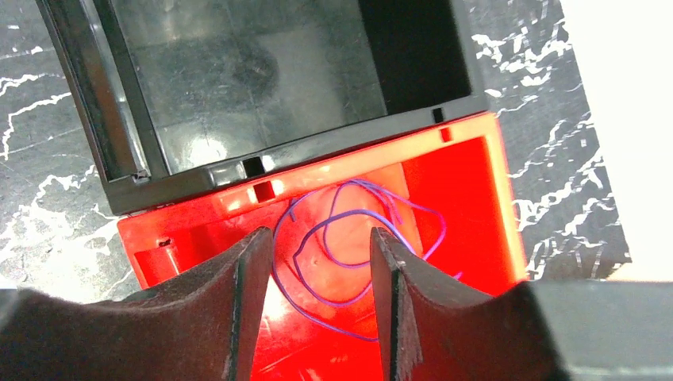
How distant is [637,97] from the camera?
1.052ft

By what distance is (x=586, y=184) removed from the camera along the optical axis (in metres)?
0.331

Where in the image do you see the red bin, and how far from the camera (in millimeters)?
(469, 182), 193 millimeters

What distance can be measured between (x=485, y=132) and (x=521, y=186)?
152 millimetres

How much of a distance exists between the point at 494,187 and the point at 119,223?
0.178 m

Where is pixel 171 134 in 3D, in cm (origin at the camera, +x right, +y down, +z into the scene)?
(-8.9, -3.2, 18.5)

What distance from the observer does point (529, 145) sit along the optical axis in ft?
0.983

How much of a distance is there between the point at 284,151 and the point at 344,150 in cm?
2.5

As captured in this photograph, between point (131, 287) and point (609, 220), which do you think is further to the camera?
point (609, 220)

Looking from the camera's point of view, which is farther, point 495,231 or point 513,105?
point 513,105

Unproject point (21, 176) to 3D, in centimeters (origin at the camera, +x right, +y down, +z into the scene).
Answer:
(-14.9, -0.8, 16.1)

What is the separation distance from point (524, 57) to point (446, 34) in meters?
0.167

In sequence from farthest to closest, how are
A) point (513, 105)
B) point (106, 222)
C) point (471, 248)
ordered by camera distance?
point (513, 105)
point (471, 248)
point (106, 222)

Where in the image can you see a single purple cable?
[350,213]

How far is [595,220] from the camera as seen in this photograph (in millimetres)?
336

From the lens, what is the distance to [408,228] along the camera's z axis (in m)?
0.242

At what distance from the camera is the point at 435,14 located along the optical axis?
0.179 m

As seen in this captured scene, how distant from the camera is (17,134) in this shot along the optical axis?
16.0cm

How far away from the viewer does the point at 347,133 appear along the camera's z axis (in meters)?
0.142
